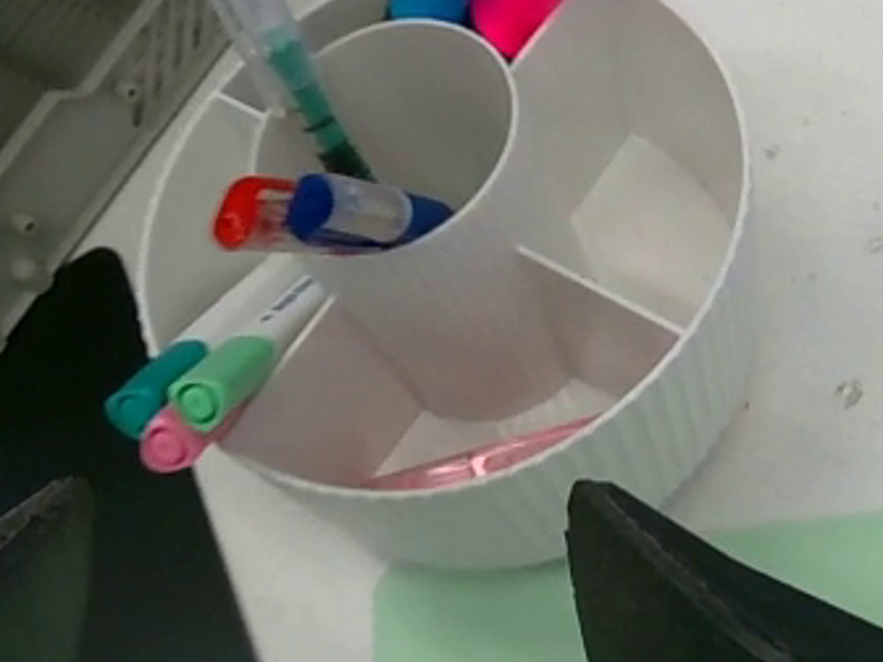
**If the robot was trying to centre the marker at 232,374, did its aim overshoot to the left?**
No

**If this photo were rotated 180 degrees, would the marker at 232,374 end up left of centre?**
No

